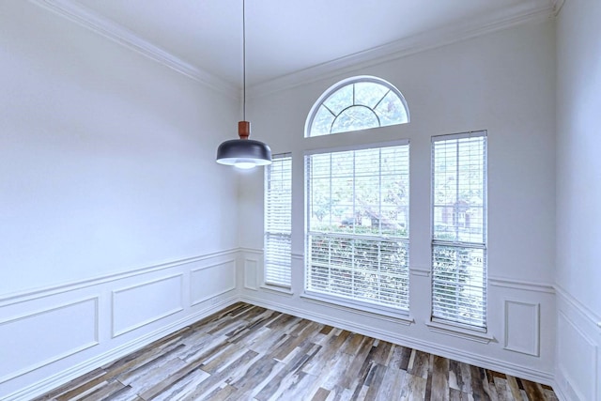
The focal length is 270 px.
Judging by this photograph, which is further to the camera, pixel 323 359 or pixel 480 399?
pixel 323 359

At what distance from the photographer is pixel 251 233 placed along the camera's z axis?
385cm

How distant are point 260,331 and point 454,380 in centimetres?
193

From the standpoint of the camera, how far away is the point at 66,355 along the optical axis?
218 cm

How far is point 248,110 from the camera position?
152 inches

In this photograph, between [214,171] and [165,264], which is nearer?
[165,264]

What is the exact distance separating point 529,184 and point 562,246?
0.53 metres

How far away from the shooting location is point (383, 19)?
94.1 inches

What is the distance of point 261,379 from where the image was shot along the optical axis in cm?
223

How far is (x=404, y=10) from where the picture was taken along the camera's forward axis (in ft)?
7.48

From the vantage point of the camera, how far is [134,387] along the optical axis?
2115 millimetres

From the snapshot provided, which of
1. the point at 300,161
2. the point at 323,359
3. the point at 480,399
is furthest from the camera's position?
the point at 300,161

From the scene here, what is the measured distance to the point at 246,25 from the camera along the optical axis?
8.12ft

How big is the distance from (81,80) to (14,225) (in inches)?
50.5

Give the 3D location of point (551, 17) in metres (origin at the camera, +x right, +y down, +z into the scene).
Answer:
(2.04, -1.49, 2.16)

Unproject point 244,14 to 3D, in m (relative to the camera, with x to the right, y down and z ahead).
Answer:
(-0.49, -1.63, 2.33)

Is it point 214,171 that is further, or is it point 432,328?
point 214,171

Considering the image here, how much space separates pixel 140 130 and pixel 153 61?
0.78 m

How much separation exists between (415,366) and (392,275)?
84 centimetres

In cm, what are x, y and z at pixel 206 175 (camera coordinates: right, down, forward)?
(-122, -33, 342)

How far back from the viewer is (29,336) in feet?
6.57

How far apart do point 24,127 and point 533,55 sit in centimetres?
407

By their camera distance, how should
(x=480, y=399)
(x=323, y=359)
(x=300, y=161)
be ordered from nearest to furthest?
1. (x=480, y=399)
2. (x=323, y=359)
3. (x=300, y=161)
